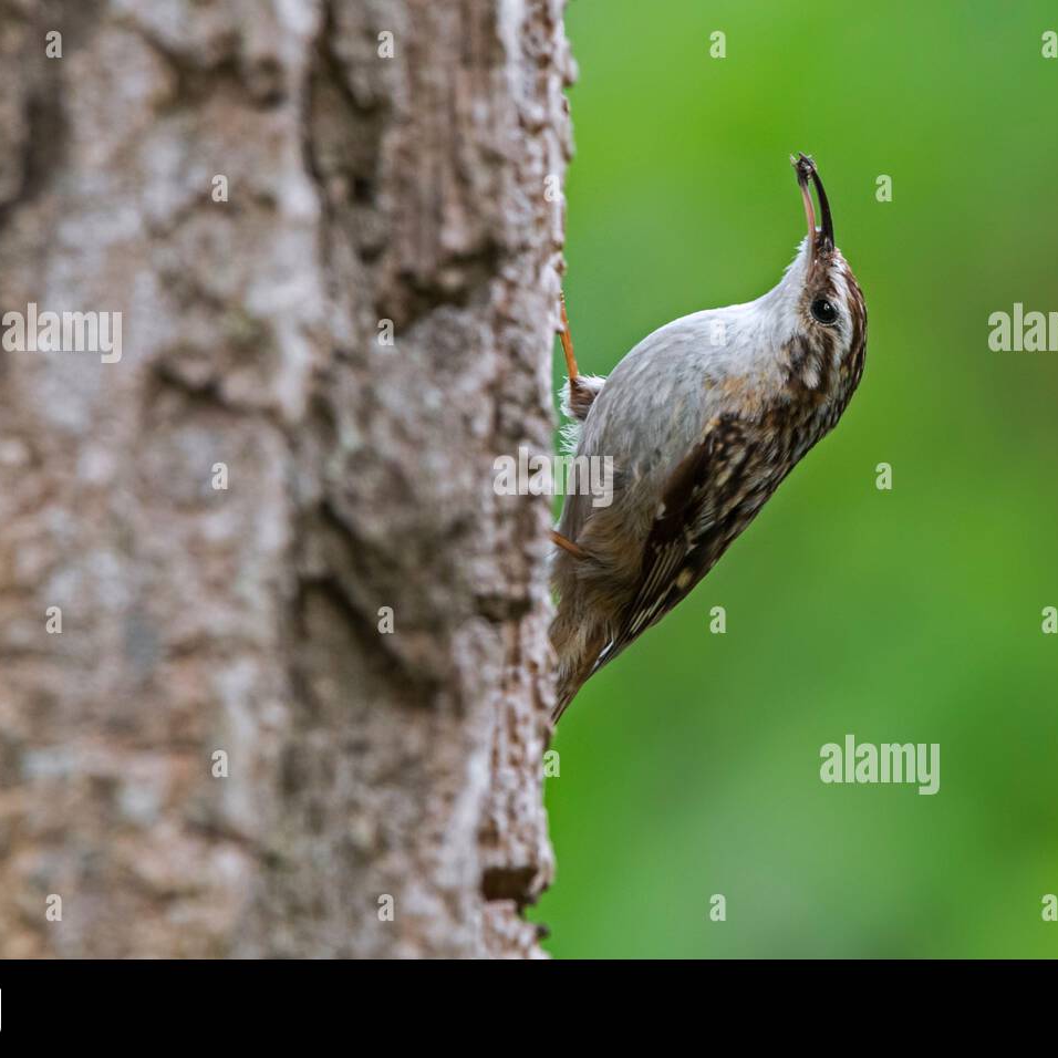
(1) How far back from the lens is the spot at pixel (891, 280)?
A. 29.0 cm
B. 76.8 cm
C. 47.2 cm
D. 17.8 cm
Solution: C
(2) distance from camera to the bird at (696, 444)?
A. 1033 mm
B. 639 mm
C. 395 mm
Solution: C
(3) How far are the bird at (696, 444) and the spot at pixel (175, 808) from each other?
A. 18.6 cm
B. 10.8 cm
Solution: A
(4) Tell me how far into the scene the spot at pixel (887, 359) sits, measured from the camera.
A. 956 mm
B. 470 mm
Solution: B
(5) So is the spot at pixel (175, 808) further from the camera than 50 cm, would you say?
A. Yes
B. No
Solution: B
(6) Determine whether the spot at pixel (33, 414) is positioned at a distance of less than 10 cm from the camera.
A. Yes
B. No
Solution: B
